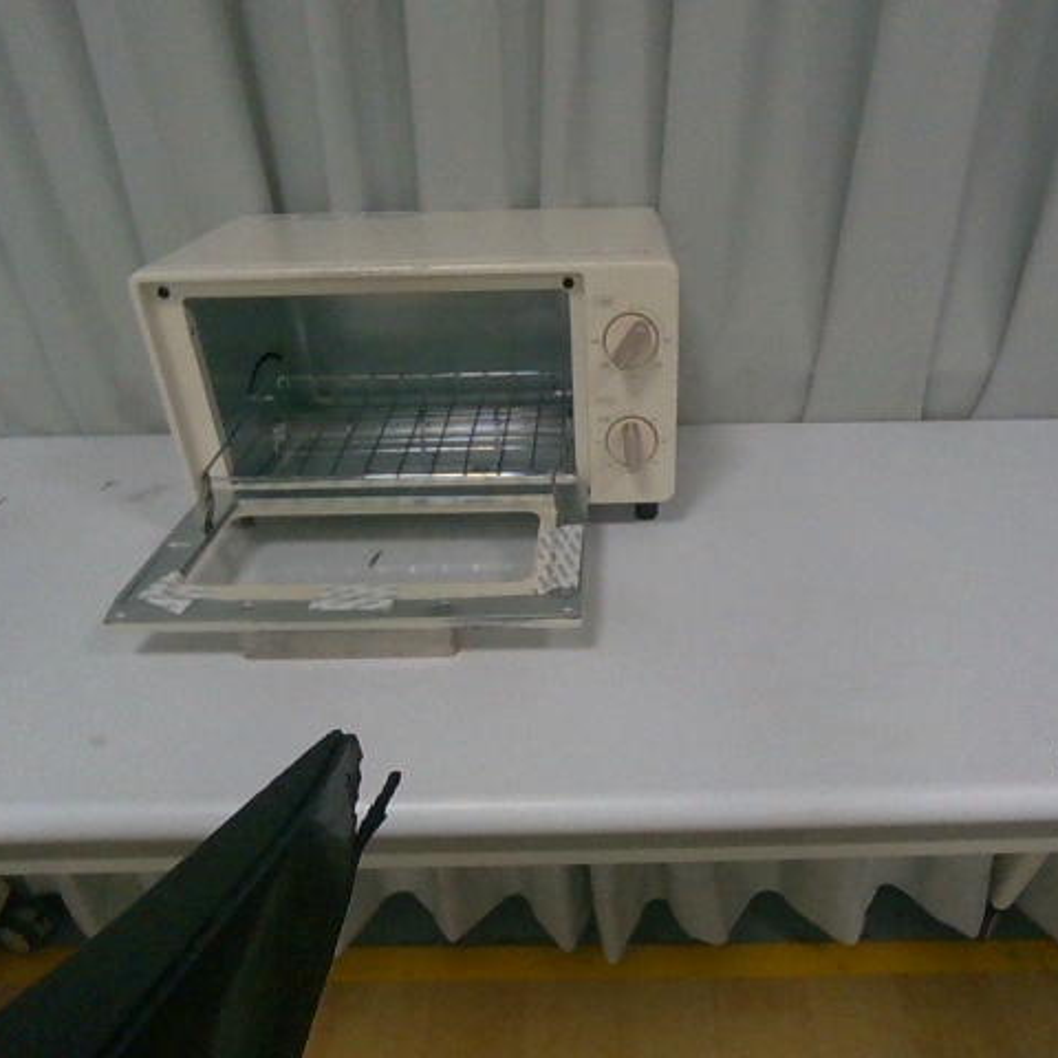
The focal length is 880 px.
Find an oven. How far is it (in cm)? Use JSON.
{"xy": [411, 397], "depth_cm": 75.3}
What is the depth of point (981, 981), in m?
1.002
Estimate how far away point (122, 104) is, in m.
0.650
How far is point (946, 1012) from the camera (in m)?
0.977
